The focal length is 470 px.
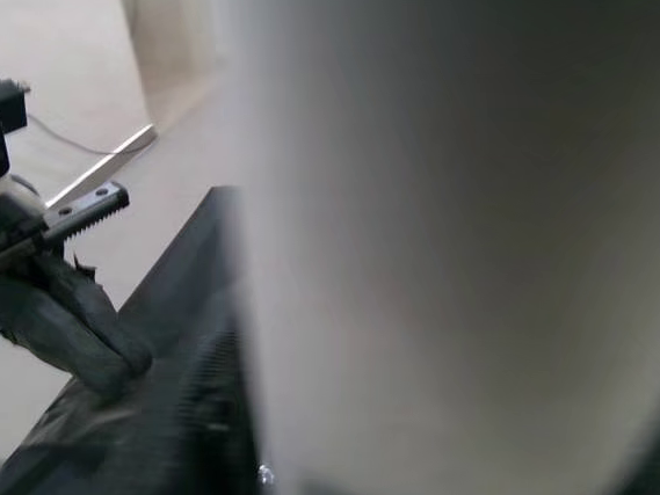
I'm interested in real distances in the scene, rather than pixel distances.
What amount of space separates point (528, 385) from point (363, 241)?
0.031 metres

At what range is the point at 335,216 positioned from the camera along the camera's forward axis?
0.198ft

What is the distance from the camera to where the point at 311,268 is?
6.5cm

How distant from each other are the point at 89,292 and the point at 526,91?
0.613 feet

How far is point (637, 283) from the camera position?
5.5 centimetres

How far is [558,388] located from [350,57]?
0.058 m

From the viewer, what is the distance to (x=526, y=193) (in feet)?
0.170

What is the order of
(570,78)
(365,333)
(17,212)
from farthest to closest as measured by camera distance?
(17,212)
(365,333)
(570,78)

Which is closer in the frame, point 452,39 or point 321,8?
point 452,39

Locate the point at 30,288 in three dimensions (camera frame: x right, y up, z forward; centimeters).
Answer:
(-12.1, -1.6, 18.9)

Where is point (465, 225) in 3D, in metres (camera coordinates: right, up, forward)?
(0.016, 0.003, 0.055)

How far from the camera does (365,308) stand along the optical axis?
0.064 meters

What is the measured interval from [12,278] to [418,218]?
0.643 ft

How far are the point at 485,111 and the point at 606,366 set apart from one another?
0.130 ft

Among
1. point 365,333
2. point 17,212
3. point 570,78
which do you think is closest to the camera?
point 570,78

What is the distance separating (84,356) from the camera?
0.177m

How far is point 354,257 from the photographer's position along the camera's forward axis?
6.2cm

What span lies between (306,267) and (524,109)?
33mm

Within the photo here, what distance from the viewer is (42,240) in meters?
0.195

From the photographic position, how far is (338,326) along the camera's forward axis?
0.067m

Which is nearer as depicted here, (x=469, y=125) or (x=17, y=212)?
(x=469, y=125)

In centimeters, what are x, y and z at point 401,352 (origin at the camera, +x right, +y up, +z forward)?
(1.0, -1.5, 6.6)

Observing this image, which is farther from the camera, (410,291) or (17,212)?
(17,212)
